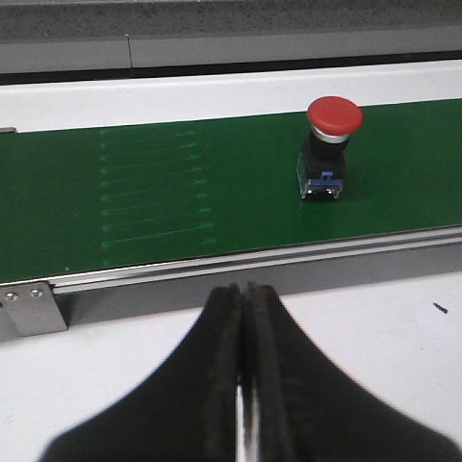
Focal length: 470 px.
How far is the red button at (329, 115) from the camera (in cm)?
30.5
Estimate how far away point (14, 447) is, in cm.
30.8
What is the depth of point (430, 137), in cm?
42.6
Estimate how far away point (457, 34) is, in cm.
61.0
